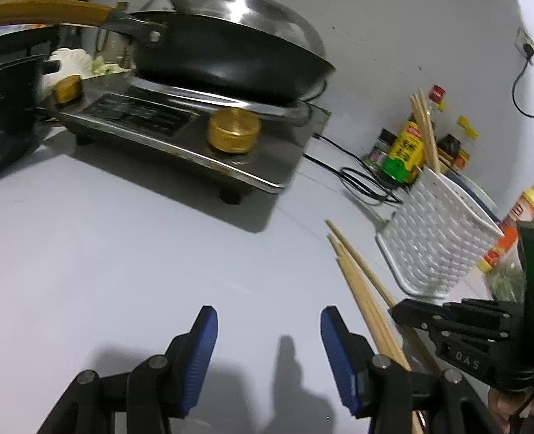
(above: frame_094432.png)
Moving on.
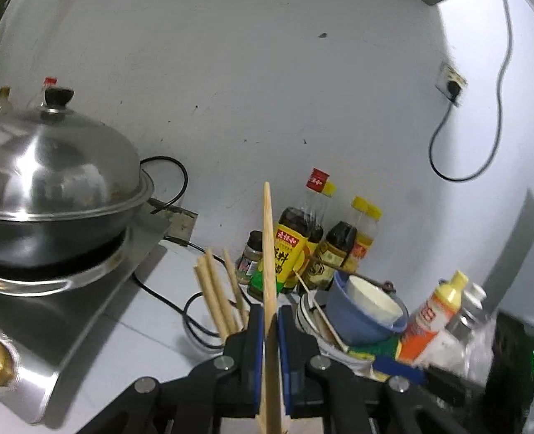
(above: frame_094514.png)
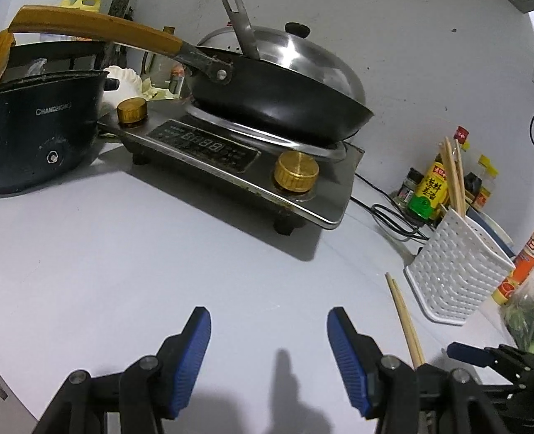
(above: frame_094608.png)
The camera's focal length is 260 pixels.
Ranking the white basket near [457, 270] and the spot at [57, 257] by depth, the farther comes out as the white basket near [457, 270].
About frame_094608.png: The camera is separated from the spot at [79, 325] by 12.6 centimeters.
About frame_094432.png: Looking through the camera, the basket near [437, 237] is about 21.2 centimeters away.
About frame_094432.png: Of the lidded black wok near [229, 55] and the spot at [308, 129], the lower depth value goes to the lidded black wok near [229, 55].
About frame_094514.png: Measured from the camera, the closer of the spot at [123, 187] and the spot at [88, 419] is the spot at [88, 419].
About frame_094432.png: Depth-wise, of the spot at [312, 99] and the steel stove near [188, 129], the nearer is the steel stove near [188, 129].
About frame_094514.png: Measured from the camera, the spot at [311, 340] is 9.2 centimeters away.
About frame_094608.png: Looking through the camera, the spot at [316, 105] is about 27.6 centimeters away.
